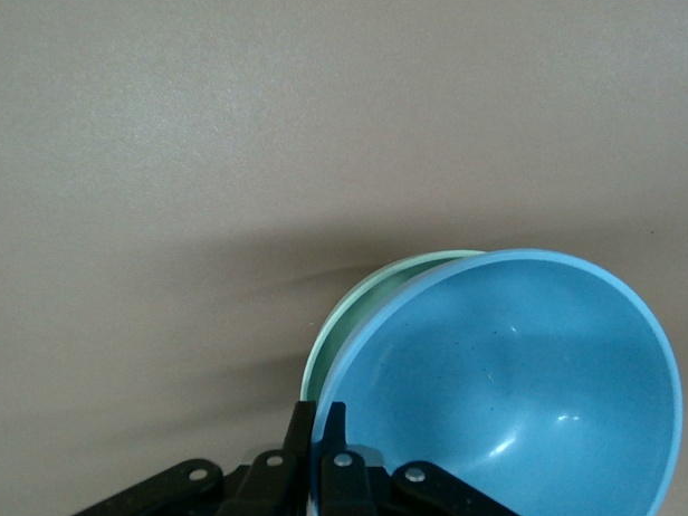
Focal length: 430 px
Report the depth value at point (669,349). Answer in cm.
Somewhere near 14.2 centimeters.
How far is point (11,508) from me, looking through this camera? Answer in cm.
That's 22.5 centimeters.
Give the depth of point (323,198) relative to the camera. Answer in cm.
21.8 centimeters, roughly.
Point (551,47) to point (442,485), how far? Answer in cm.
I get 21.6 centimeters.
